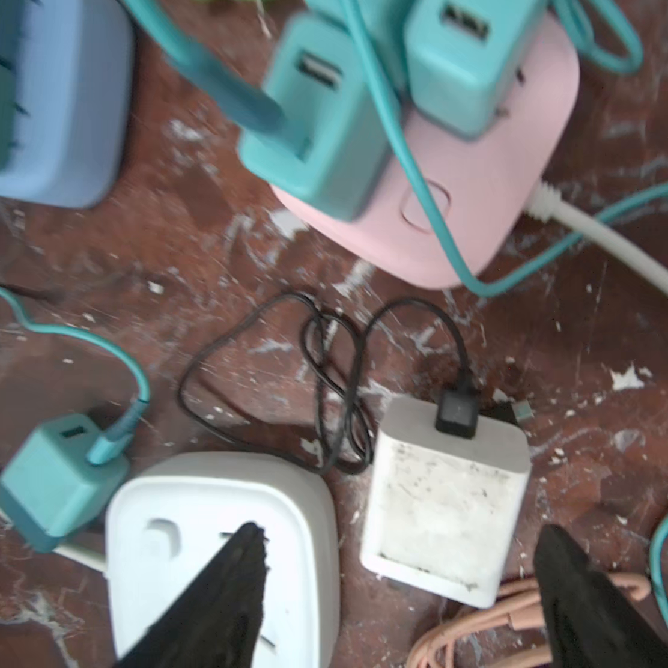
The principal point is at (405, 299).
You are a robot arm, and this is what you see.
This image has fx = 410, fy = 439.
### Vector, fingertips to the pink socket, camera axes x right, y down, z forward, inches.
(0.9, -3.4, 1.9)

